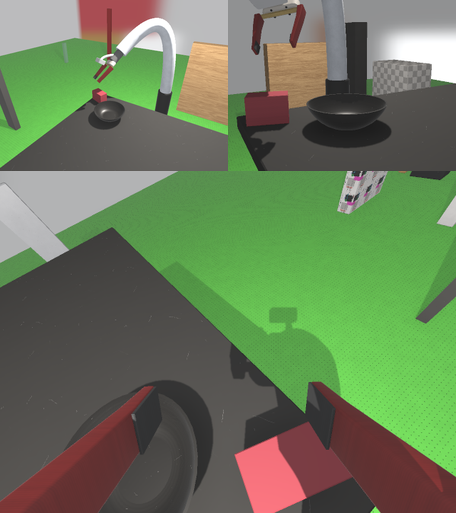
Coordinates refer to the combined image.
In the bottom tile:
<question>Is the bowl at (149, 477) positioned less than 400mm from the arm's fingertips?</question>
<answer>yep</answer>
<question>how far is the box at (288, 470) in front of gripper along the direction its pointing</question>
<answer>37mm</answer>
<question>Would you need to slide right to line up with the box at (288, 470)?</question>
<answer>yep</answer>
